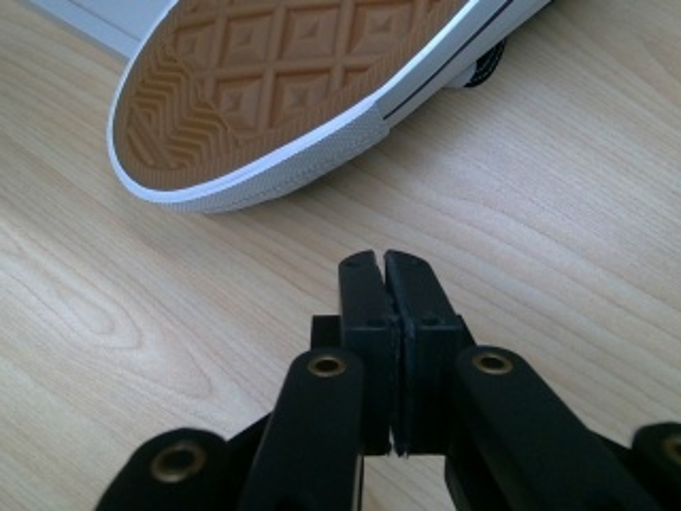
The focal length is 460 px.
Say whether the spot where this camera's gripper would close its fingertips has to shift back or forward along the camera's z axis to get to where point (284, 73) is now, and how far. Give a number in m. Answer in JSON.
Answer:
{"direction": "forward", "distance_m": 0.040}

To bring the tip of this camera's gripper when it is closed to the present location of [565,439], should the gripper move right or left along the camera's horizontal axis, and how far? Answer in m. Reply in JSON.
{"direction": "right", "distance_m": 0.018}

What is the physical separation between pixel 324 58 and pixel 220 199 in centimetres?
5.9

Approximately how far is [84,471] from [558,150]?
0.239 metres

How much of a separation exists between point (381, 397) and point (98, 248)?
6.57 inches

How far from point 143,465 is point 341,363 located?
0.101 feet

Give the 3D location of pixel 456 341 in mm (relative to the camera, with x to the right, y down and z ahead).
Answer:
(20, 14, 78)

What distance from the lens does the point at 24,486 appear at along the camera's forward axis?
0.599 ft

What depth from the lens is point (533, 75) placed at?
20.9 cm

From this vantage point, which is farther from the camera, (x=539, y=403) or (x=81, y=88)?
(x=81, y=88)

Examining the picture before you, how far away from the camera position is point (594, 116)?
20.4cm

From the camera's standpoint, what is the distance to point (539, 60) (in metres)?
0.210

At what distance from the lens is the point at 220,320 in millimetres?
193

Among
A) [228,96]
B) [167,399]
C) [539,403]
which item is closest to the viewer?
[539,403]

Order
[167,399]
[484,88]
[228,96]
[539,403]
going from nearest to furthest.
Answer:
1. [539,403]
2. [228,96]
3. [167,399]
4. [484,88]

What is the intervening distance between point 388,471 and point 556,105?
0.565 feet

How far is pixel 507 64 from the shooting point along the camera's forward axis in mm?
210

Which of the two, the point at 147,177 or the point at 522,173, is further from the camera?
the point at 522,173

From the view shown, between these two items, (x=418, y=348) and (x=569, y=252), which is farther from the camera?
(x=569, y=252)

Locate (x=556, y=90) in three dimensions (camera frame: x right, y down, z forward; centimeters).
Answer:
(9.7, -7.4, 20.7)

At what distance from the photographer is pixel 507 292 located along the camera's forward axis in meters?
0.191

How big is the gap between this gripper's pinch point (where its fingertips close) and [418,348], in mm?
36

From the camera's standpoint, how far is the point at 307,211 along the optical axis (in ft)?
0.657

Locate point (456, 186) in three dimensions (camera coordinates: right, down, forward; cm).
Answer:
(5.0, -3.0, 20.0)

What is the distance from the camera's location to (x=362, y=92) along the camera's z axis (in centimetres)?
14.3

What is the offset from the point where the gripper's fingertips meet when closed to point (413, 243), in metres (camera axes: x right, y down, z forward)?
(0.022, -0.011, 0.084)

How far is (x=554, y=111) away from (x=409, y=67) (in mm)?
99
